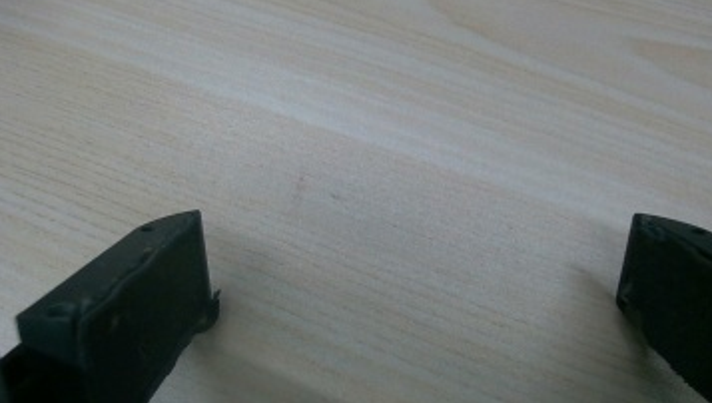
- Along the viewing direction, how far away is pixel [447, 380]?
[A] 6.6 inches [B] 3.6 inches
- B
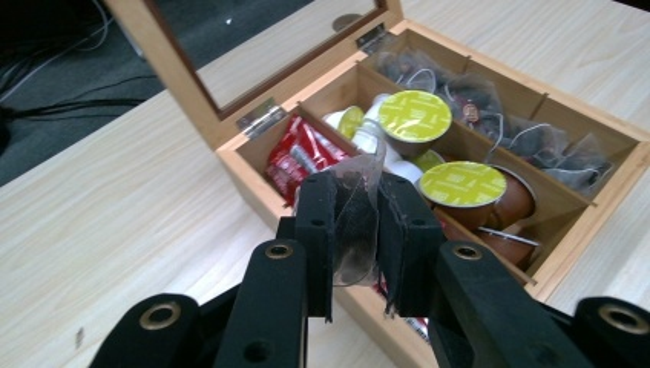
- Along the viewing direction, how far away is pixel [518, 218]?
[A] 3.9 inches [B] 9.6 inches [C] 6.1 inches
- B
